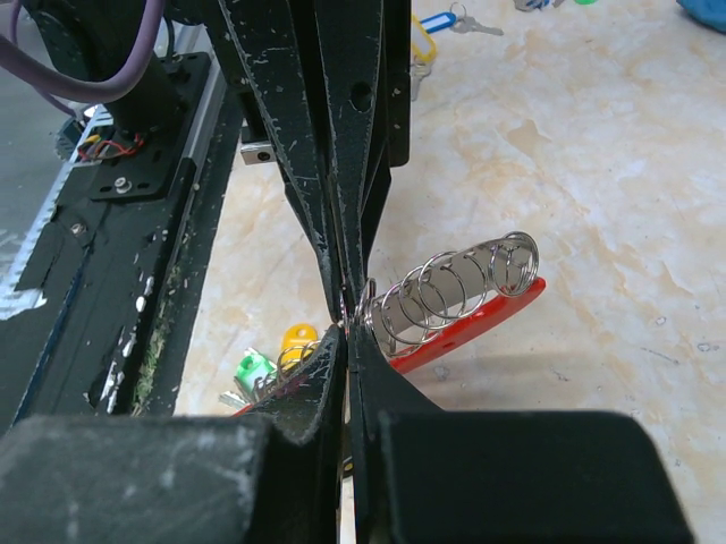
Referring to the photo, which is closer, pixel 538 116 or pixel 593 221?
pixel 593 221

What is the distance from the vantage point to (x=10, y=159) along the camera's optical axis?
0.435m

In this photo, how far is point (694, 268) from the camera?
266 mm

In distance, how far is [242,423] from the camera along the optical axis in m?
0.036

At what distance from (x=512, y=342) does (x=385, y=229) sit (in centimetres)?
11.7

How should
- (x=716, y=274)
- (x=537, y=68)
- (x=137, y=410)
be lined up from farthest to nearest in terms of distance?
(x=537, y=68)
(x=137, y=410)
(x=716, y=274)

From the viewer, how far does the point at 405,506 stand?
34mm

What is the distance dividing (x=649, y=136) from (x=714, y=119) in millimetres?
48

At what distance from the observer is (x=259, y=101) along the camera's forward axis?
0.150 m

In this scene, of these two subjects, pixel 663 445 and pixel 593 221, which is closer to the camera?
pixel 663 445

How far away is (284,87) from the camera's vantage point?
0.145 metres

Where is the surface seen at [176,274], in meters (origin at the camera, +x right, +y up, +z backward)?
(-0.147, 0.001, -0.348)

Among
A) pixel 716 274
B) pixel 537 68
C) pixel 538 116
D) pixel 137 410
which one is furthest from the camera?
pixel 537 68

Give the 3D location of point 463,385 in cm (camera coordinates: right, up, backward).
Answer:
(5.7, -6.3, -25.2)

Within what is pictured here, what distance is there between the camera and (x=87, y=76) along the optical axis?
0.332 m

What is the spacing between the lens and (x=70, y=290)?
329mm

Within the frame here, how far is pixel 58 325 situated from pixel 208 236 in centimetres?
12.4

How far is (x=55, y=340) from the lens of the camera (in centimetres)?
31.0

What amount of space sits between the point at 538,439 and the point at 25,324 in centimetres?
38.3

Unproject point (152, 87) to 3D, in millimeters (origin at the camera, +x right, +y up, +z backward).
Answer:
(-184, 164, -385)

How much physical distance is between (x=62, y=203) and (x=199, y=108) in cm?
15.0

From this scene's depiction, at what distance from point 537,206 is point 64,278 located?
0.354 metres
